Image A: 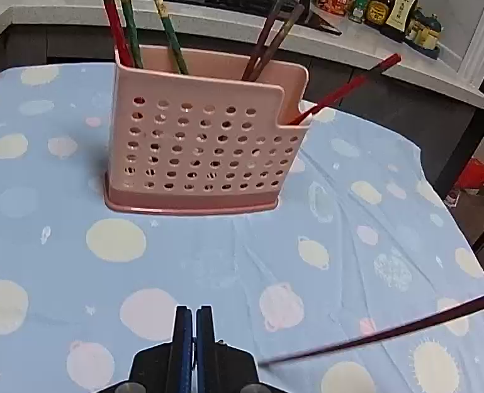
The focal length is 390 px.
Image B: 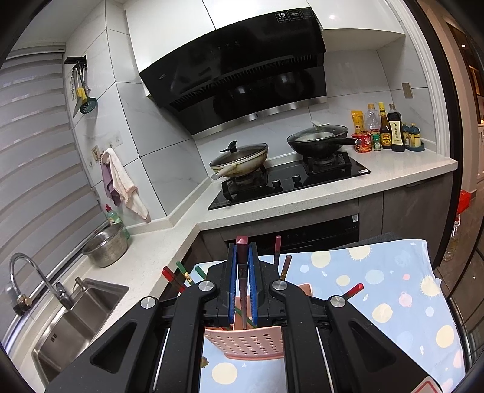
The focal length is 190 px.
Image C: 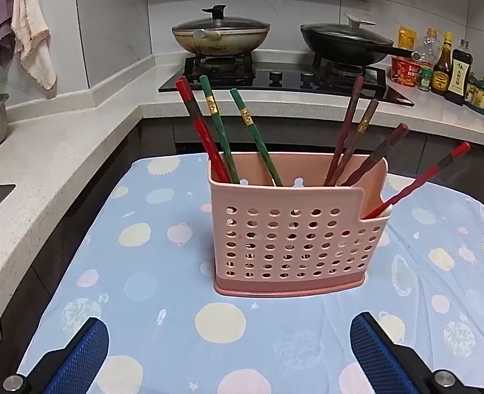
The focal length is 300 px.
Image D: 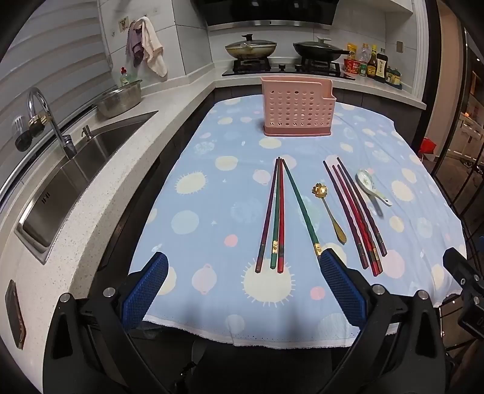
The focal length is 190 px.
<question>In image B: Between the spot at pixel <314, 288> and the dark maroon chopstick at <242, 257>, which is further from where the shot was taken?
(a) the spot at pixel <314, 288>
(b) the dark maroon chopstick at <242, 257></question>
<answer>a</answer>
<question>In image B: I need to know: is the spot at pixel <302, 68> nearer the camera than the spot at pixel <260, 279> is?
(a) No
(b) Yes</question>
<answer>a</answer>
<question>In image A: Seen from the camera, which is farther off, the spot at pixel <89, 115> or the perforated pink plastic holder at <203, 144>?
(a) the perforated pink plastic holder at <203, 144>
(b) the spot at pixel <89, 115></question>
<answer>b</answer>
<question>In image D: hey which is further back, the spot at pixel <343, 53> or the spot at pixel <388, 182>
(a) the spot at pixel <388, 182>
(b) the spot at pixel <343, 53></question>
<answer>b</answer>
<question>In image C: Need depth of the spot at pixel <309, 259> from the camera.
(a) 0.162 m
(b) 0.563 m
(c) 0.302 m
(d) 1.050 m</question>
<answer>c</answer>
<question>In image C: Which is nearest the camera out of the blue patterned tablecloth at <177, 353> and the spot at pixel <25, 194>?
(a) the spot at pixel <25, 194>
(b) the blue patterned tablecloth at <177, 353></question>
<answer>b</answer>
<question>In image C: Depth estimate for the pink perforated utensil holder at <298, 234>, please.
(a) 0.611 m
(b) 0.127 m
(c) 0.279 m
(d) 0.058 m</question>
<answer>c</answer>
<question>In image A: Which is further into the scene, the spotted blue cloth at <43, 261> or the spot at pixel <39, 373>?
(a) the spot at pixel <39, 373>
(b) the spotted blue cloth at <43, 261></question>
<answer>b</answer>
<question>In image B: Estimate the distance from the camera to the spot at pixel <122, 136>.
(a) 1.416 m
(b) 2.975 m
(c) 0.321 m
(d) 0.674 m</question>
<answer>d</answer>
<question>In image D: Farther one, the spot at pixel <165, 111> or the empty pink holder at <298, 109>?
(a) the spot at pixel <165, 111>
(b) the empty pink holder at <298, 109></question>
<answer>a</answer>
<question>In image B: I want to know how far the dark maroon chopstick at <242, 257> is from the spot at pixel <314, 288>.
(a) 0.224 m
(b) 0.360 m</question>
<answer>b</answer>
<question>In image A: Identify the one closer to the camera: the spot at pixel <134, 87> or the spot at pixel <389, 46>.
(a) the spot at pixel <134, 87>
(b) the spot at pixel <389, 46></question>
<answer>a</answer>
